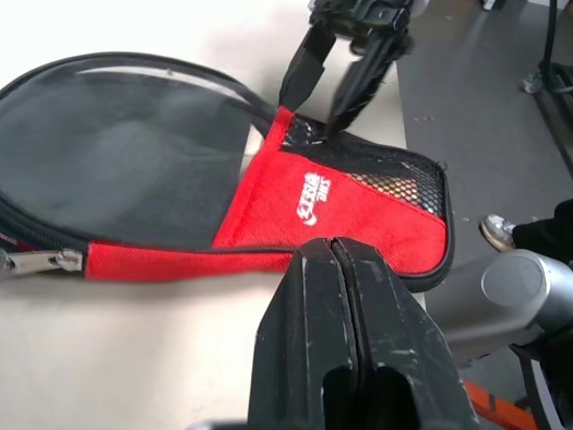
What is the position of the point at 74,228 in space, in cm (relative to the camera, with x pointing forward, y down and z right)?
(20.1, 0.6, -9.8)

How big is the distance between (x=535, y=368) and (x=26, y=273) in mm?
419

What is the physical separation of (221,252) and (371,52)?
0.504ft

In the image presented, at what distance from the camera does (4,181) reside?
21.1 centimetres

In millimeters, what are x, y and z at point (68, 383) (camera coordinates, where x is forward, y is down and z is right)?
(180, 71, -91)

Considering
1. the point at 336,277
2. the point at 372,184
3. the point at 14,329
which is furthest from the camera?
the point at 372,184

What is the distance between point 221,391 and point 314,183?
4.96 inches

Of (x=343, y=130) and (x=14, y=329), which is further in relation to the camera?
(x=343, y=130)

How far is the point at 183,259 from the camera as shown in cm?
20.6

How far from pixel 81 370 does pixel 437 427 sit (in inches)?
6.78

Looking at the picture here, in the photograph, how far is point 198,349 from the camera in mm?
199

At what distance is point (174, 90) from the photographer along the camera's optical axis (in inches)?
11.71

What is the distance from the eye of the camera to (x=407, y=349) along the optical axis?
6.1 centimetres

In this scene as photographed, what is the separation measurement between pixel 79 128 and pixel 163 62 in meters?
0.085

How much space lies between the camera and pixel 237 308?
8.48 inches

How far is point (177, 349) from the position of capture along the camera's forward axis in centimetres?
19.7

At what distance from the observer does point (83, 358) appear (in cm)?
18.7

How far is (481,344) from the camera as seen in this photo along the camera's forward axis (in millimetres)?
415

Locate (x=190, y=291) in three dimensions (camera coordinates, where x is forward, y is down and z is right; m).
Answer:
(0.216, 0.038, -0.048)

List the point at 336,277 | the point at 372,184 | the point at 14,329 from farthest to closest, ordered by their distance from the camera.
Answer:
the point at 372,184
the point at 14,329
the point at 336,277

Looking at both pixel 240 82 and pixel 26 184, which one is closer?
pixel 26 184

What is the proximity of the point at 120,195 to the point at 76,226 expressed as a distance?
3.1 cm

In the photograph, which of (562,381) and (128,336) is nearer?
(128,336)
